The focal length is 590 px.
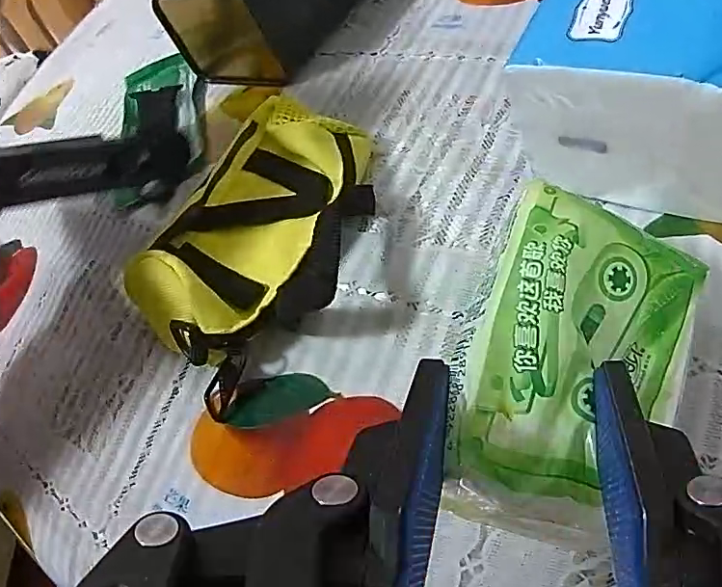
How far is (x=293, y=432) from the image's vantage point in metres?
0.183

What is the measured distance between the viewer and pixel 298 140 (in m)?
0.223

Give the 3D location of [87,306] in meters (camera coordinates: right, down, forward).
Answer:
(-0.130, 0.009, 0.259)

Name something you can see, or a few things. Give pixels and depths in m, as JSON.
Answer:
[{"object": "blue tissue pack", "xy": [695, 26], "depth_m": 0.125}, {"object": "green tissue pack", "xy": [589, 334], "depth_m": 0.117}, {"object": "yellow pouch", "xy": [261, 219], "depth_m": 0.223}]

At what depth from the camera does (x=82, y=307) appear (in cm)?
26.0

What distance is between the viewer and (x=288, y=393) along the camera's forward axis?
0.191 m

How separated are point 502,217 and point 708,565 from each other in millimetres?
144

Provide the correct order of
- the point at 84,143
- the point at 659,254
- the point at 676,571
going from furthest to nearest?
the point at 84,143
the point at 659,254
the point at 676,571

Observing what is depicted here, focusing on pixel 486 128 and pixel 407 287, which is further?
pixel 486 128

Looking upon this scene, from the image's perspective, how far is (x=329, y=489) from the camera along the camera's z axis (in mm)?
81

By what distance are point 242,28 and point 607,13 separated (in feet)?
0.596

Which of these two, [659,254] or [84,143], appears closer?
[659,254]

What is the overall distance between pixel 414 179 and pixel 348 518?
0.518 feet

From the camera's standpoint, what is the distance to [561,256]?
0.123 m

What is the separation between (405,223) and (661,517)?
151mm

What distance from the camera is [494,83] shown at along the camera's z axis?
0.229 meters

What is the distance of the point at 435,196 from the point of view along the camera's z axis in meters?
0.207

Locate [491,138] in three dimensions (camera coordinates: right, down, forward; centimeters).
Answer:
(4.8, -5.8, 21.3)
